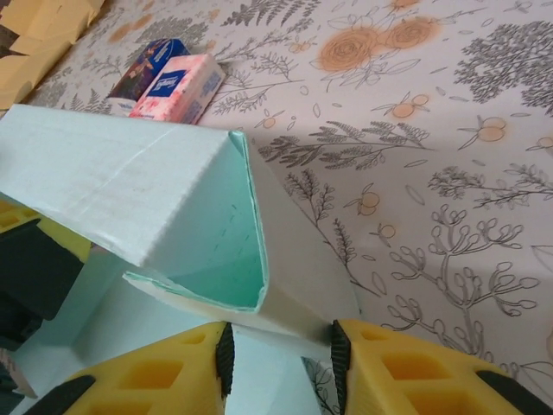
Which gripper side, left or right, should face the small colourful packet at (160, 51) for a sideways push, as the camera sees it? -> left
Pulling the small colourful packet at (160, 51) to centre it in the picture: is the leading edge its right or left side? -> right
